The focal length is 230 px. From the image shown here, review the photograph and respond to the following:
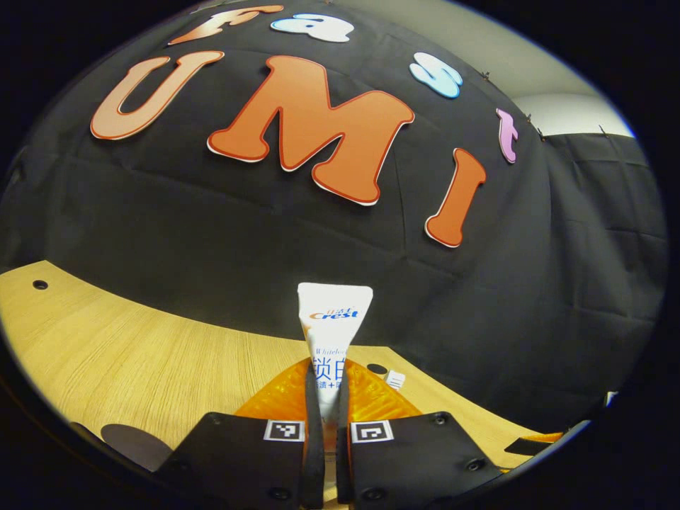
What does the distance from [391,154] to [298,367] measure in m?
0.495

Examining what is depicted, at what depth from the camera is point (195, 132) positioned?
30.3 cm

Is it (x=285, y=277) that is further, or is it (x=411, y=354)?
(x=411, y=354)

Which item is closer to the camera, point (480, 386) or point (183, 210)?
point (183, 210)

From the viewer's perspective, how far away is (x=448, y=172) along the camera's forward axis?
0.522 metres

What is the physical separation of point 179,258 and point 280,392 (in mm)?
417

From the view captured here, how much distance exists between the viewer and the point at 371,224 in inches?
19.80

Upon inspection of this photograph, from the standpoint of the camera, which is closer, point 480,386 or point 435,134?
point 435,134

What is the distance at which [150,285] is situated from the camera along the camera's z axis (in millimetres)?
362

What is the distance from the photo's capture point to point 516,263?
0.638 m

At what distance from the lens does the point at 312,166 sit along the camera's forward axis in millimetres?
414

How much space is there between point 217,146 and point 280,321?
457 millimetres

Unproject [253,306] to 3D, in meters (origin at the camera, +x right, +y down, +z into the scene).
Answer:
(-0.193, 0.131, 0.471)

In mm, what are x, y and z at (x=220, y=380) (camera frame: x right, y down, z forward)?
(-207, 249, 300)

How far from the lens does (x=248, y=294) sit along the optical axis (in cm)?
45.6

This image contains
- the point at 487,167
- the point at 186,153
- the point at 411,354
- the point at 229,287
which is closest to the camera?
the point at 186,153

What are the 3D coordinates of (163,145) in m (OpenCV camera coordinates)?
(-0.331, -0.243, 0.284)

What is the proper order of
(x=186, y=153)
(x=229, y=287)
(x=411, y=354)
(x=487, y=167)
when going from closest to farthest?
(x=186, y=153) → (x=229, y=287) → (x=487, y=167) → (x=411, y=354)

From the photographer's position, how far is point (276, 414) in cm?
6.7

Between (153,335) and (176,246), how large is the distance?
219 mm

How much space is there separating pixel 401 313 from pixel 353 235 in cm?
32.2

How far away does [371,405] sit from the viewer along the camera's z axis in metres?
0.078

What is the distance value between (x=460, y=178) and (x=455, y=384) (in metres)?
0.817
